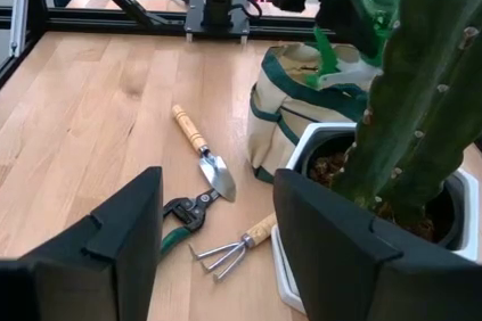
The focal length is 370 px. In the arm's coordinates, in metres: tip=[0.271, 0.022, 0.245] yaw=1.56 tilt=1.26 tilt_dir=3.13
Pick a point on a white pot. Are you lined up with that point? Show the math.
White pot: at (470, 221)
Where the gripper would land if it went straight down: below the picture
Offset right in the picture ≈ 0.198 m
Offset up in the picture ≈ 0.096 m
Picture right, in the arm's axes = (cos(yaw), sin(yaw)) = (cos(1.56), sin(1.56)) = (0.011, 1.000)
Picture up, in the arm's axes = (-sin(yaw), cos(yaw)) = (-1.000, 0.011)
Move = offset right × picture right + offset up × picture up = 0.198 × (0.011, 1.000) + 0.096 × (-1.000, 0.011) = (-0.094, 0.199) m
Target = tip + move = (0.271, 0.022) + (-0.094, 0.199) = (0.177, 0.221) m
Distance to move = √((-0.094)² + 0.199²) = 0.220 m
Lined up (within 0.02 m)? 0.220 ≥ 0.02, so no
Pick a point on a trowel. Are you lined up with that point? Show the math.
Trowel: at (214, 169)
Where the gripper would land if it went straight down: below the picture
Offset right in the picture ≈ 0.017 m
Offset up in the picture ≈ 0.245 m
Picture right, in the arm's axes = (cos(yaw), sin(yaw)) = (cos(1.56), sin(1.56)) = (0.011, 1.000)
Picture up, in the arm's axes = (-sin(yaw), cos(yaw)) = (-1.000, 0.011)
Move = offset right × picture right + offset up × picture up = 0.017 × (0.011, 1.000) + 0.245 × (-1.000, 0.011) = (-0.245, 0.020) m
Target = tip + move = (0.271, 0.022) + (-0.245, 0.020) = (0.026, 0.042) m
Distance to move = √((-0.245)² + 0.020²) = 0.246 m
Lined up (within 0.02 m)? 0.246 ≥ 0.02, so no
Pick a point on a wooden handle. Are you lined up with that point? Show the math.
Wooden handle: at (184, 120)
Where the gripper would land if it went straight down: below the picture
Offset right in the picture ≈ -0.022 m
Offset up in the picture ≈ 0.329 m
Picture right, in the arm's axes = (cos(yaw), sin(yaw)) = (cos(1.56), sin(1.56)) = (0.011, 1.000)
Picture up, in the arm's axes = (-sin(yaw), cos(yaw)) = (-1.000, 0.011)
Move = offset right × picture right + offset up × picture up = -0.022 × (0.011, 1.000) + 0.329 × (-1.000, 0.011) = (-0.329, -0.018) m
Target = tip + move = (0.271, 0.022) + (-0.329, -0.018) = (-0.058, 0.004) m
Distance to move = √((-0.329)² + (-0.018)²) = 0.329 m
Lined up (within 0.02 m)? 0.329 ≥ 0.02, so no
